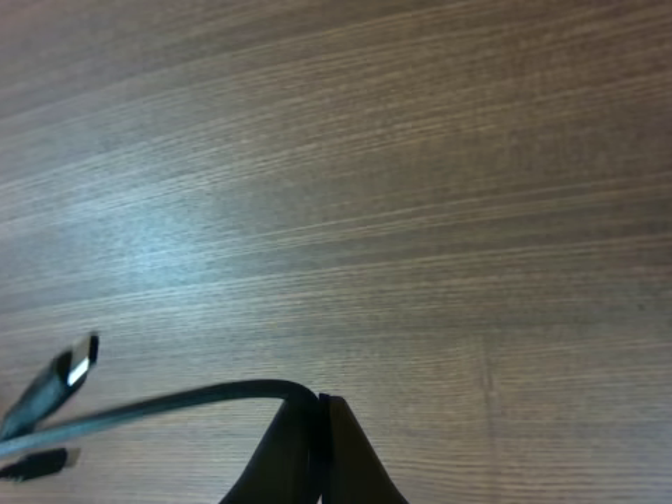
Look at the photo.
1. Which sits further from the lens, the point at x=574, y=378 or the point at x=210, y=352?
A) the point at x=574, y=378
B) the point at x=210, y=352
B
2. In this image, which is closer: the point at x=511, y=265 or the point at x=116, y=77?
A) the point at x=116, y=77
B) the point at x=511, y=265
B
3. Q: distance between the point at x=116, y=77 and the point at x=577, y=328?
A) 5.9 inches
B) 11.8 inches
B
